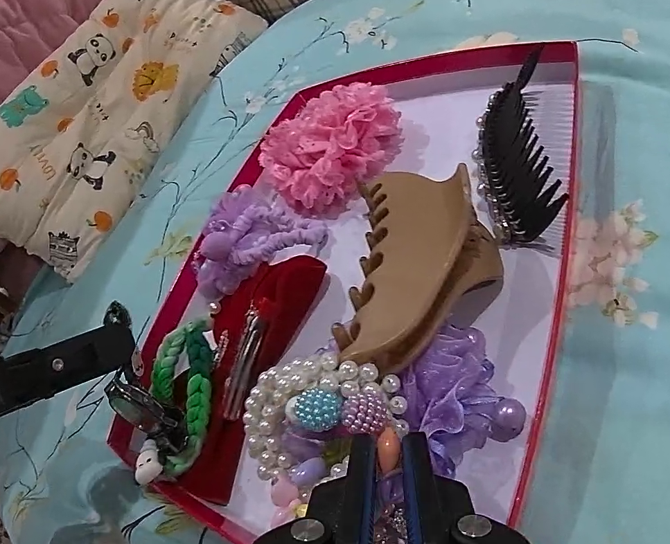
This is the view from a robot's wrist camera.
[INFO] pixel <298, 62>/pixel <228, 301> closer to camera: Pixel <228, 301>
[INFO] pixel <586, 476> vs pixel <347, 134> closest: Pixel <586, 476>
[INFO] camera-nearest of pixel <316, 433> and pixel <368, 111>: Pixel <316, 433>
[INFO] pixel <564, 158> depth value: 18 centimeters
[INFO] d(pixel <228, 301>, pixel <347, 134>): 11 centimeters
